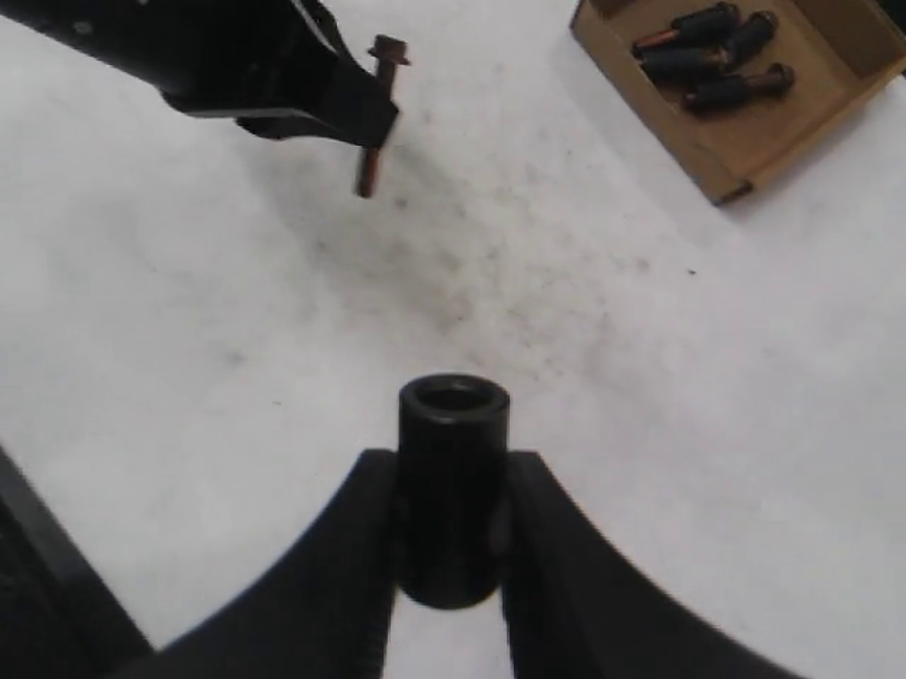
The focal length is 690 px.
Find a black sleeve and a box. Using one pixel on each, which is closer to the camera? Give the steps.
Black sleeve: at (453, 432), depth ≈ 10.3 cm
Box: at (680, 135), depth ≈ 42.8 cm
Depths: 10.3 < 42.8
Answer: black sleeve
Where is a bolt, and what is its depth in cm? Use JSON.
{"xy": [370, 173], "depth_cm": 34.6}
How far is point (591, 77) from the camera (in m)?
0.454
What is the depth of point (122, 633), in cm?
36.1
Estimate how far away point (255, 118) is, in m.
0.264
